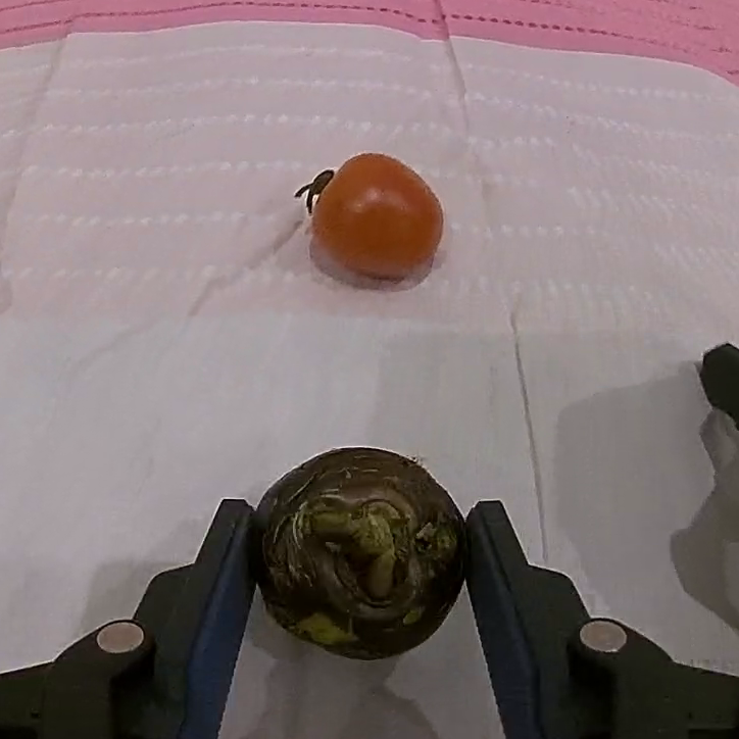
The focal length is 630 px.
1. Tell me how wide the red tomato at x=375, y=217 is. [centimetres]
roughly 3.4 cm
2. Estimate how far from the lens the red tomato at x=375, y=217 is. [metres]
About 0.158 m.
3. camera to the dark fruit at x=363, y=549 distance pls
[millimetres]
It's 101 mm away.
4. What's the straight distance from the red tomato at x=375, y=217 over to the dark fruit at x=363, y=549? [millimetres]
approx 88 mm
